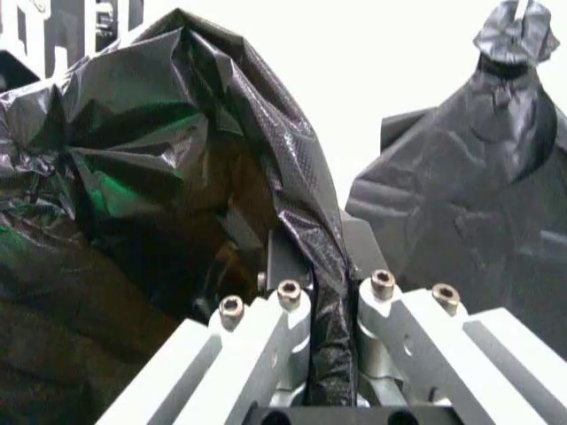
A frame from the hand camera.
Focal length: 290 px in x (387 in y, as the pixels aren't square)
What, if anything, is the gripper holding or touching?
It has the edge of the left black plastic bag between its fingers.
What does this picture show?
A robot gripper with light-coloured fingers is in front of two black plastic bags against a white background, with one bag on each side.
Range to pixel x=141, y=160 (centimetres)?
13.6 cm
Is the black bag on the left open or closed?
Open
